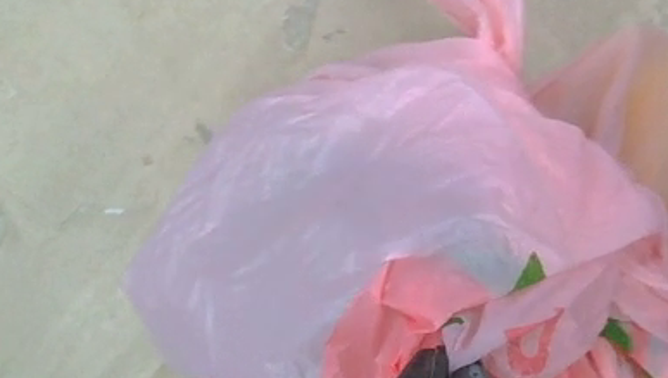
[request] Is the separation between point [632, 130] and the camera under 38 centimeters? Return a boolean.
[reply] true
[request] distance from camera to point [518, 154] (centimeters)?
[reply] 15.6 centimeters
[request] Depth estimate for point [149, 352], please. (in centimeters)
[reply] 34.7 centimeters
